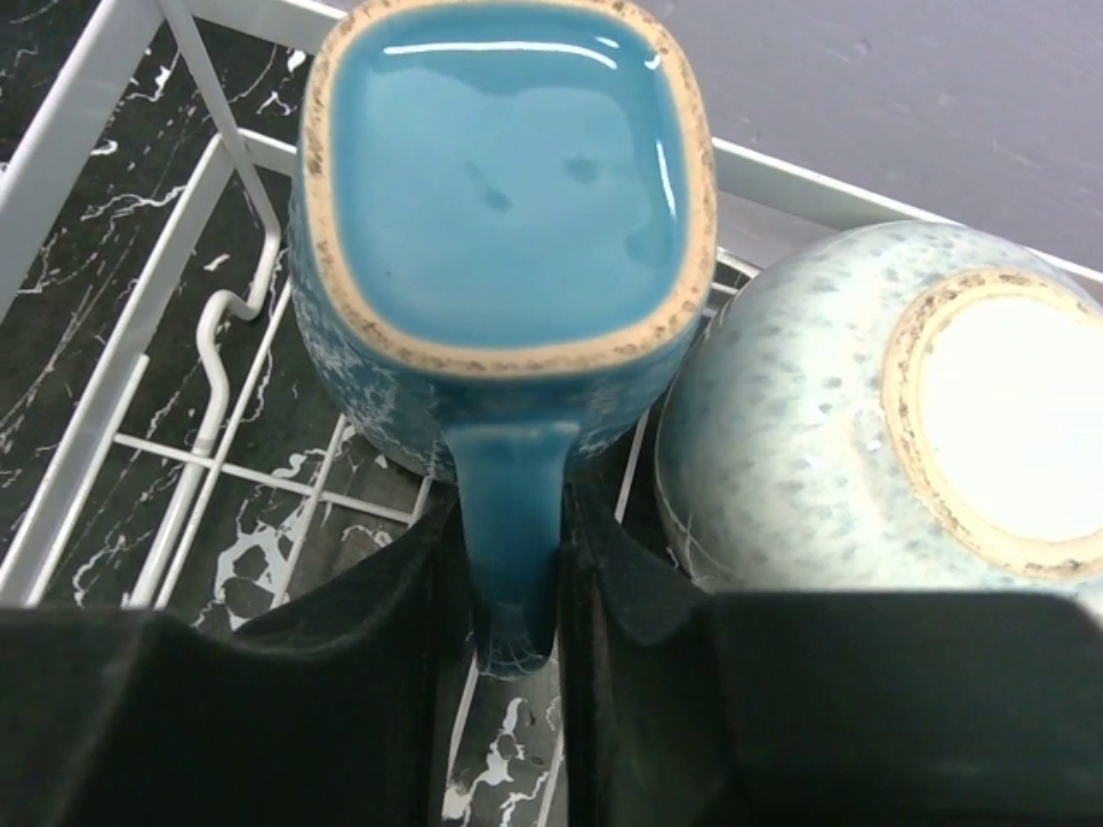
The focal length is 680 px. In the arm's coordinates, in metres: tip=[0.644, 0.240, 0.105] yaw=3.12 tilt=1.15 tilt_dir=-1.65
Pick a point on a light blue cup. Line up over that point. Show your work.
Light blue cup: at (504, 202)
Spot straight below the gripper: (515, 496)
Gap right in the image: about -0.011 m
Gap up in the image: about 0.027 m
Image right, in the arm's axes = (cos(yaw), sin(yaw)) = (cos(3.12), sin(3.12)) = (-1.000, 0.022)
Image up, in the arm's axes = (-sin(yaw), cos(yaw)) = (-0.022, -1.000)
Move = gap right * image right + gap up * image up = -0.011 * (-1.000, 0.022) + 0.027 * (-0.022, -1.000) = (0.010, -0.027) m
New position = tip + move = (0.644, 0.240) + (0.010, -0.027) = (0.654, 0.213) m
Length of the move = sqrt(0.010^2 + (-0.027)^2) = 0.029 m
Lined up before moving (within 0.02 m)? 0.029 >= 0.02, so no
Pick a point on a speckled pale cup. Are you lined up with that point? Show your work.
Speckled pale cup: at (883, 421)
Spot straight below the gripper: (515, 496)
Gap right in the image: about 0.054 m
Gap up in the image: about 0.005 m
Image right, in the arm's axes = (cos(yaw), sin(yaw)) = (cos(3.12), sin(3.12)) = (-1.000, 0.022)
Image up, in the arm's axes = (-sin(yaw), cos(yaw)) = (-0.022, -1.000)
Move = gap right * image right + gap up * image up = 0.054 * (-1.000, 0.022) + 0.005 * (-0.022, -1.000) = (-0.054, -0.004) m
New position = tip + move = (0.644, 0.240) + (-0.054, -0.004) = (0.590, 0.236) m
Length of the move = sqrt((-0.054)^2 + (-0.004)^2) = 0.054 m
Lined up (within 0.02 m)? 0.054 >= 0.02, so no
